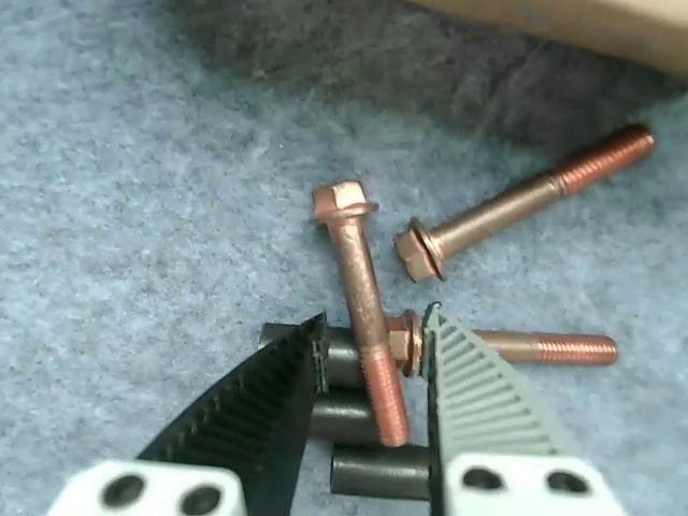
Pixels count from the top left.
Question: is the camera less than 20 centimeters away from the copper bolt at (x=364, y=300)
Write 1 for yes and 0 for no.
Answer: 1

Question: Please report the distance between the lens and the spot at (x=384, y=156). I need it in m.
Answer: 0.14 meters

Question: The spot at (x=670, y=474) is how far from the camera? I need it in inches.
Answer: 7 inches

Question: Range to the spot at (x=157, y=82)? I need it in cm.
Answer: 13 centimeters

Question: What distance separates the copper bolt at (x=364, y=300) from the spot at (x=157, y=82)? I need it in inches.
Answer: 3 inches

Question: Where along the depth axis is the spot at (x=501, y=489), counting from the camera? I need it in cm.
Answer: 8 centimeters

